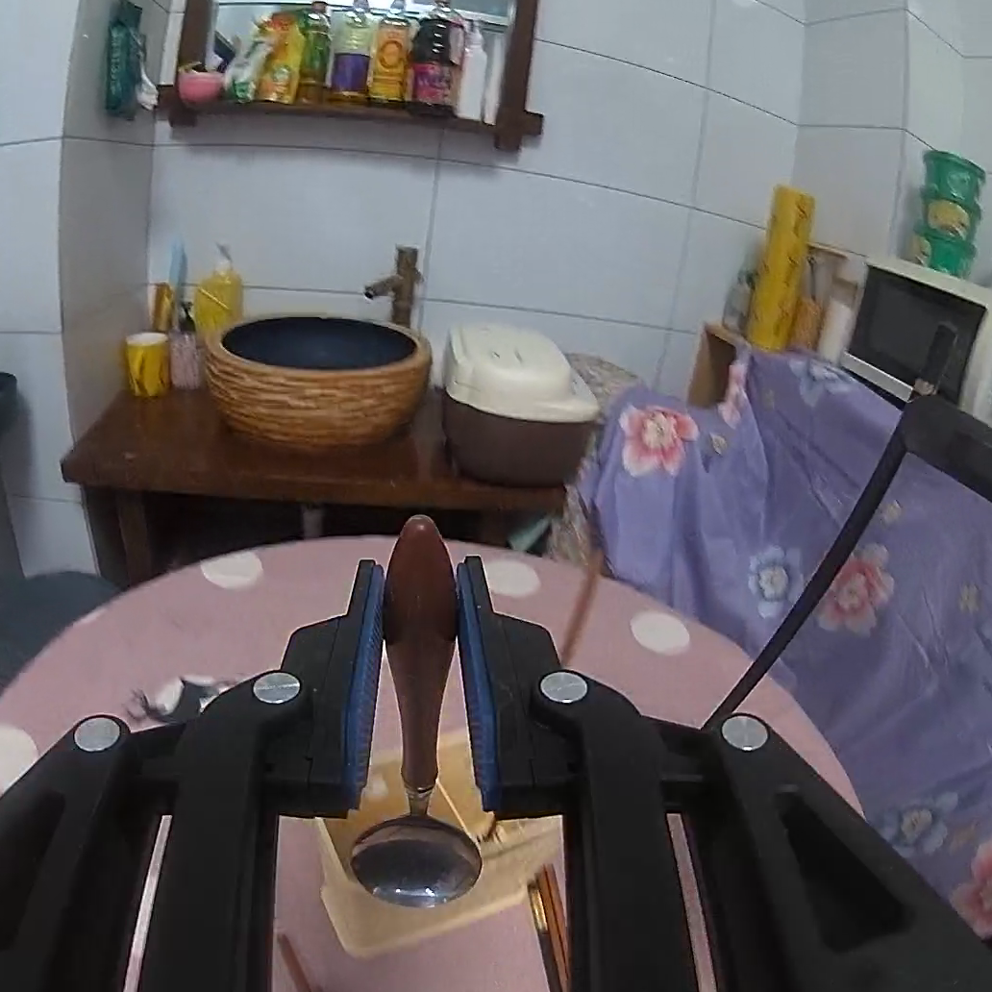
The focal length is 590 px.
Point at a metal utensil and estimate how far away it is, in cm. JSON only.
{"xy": [416, 858], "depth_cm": 9.8}
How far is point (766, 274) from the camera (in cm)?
108.5
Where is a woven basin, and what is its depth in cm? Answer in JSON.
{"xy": [304, 382], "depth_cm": 81.9}
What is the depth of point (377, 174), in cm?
111.9
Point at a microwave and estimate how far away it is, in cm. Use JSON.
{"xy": [886, 325], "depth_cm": 83.9}
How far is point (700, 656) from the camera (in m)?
0.56
